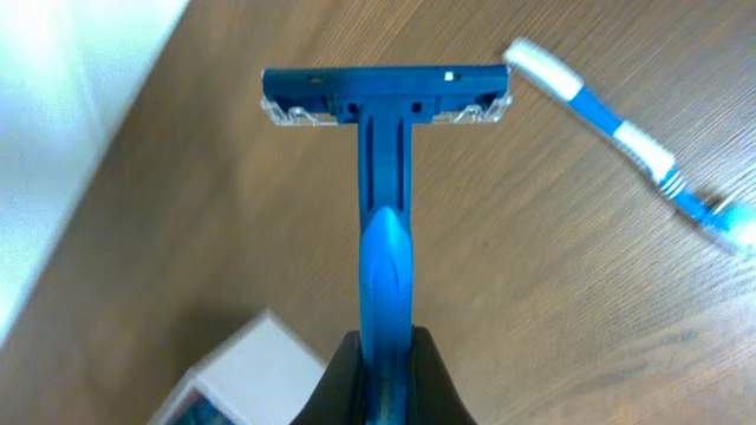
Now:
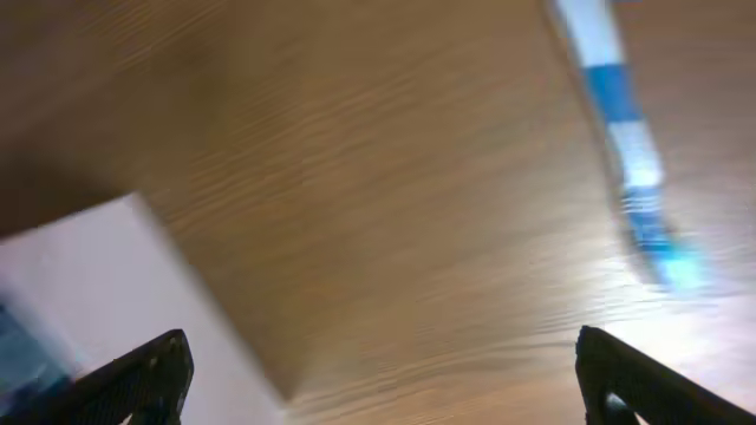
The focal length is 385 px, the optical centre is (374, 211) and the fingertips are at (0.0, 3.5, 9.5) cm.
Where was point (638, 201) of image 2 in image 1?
[673, 185]
